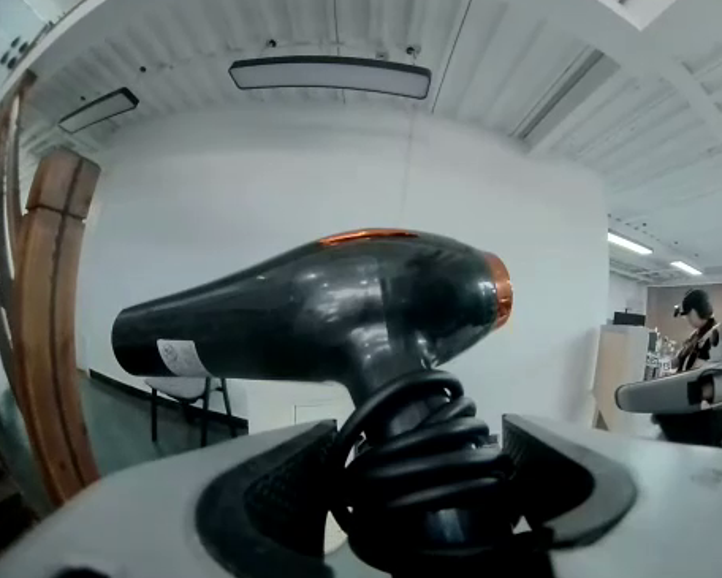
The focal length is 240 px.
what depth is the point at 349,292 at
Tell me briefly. Roughly 4.3 inches from the viewpoint.
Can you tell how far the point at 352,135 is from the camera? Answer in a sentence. That's 66.5 inches.
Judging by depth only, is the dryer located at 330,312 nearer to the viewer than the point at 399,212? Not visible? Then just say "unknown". yep
